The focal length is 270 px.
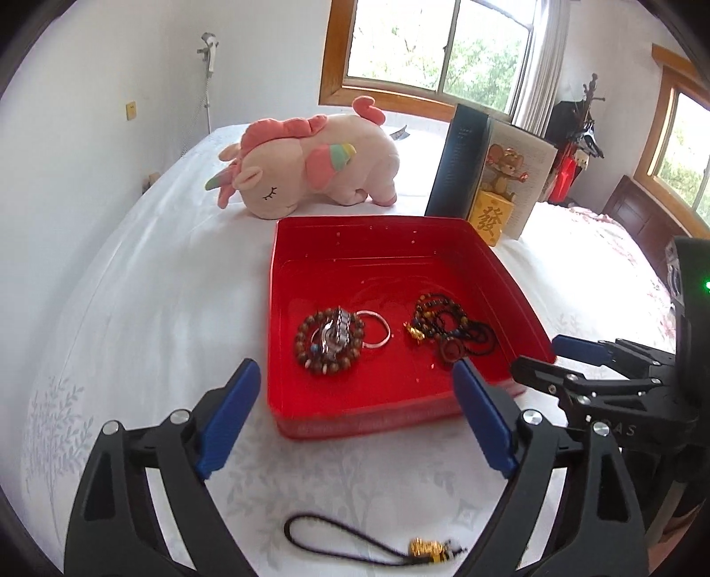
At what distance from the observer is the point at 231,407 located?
0.084 meters

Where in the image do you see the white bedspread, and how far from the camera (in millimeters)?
(155,289), 290 millimeters

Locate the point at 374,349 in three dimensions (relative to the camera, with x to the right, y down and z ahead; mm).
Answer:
(19, 57, 271)

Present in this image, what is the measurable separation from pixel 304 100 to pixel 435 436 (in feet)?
6.038

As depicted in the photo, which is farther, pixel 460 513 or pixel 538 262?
pixel 538 262

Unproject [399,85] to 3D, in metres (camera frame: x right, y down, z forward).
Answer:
(0.294, -1.407, 1.455)

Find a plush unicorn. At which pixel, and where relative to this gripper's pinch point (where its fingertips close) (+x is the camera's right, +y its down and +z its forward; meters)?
(311,164), offset (-0.062, -0.213, 0.219)

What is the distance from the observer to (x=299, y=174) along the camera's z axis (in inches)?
14.03

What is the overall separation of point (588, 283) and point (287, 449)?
0.588m

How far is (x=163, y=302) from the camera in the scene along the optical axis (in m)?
0.277

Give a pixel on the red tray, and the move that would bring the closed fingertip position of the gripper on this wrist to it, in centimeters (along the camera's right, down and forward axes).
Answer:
(284,311), offset (-7.8, -1.4, 16.1)

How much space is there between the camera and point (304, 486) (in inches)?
6.78

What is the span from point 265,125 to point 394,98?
161.4cm

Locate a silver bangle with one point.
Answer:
[377,331]

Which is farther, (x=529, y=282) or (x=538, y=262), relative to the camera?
(x=538, y=262)

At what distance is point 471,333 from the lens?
11.53 inches

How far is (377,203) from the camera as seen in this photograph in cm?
47.6

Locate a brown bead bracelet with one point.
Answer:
(329,342)

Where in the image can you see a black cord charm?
[368, 539]

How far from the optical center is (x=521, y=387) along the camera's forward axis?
0.690 ft

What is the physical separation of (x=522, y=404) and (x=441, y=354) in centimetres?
10.9

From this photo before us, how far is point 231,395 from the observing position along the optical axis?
0.085m

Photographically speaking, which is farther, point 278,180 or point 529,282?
point 529,282
